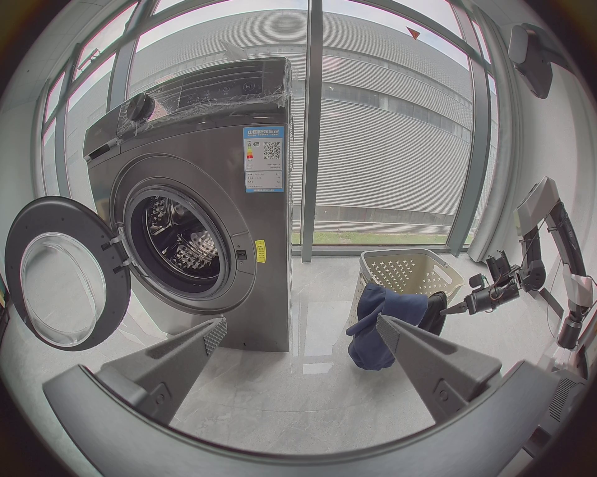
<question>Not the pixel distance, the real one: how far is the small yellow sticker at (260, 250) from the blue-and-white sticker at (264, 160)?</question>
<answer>about 17.5 centimeters</answer>
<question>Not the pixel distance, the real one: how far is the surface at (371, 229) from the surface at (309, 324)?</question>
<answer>about 88.6 centimeters</answer>
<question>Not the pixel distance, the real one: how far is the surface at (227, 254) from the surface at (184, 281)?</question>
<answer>about 26.0 centimeters</answer>
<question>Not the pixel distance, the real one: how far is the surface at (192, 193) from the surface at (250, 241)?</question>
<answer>about 15.4 centimeters</answer>
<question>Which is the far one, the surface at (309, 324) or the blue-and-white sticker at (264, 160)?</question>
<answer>the surface at (309, 324)</answer>
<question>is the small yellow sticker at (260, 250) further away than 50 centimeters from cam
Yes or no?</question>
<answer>no</answer>
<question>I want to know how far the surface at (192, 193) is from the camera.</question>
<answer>about 28.1 centimeters</answer>
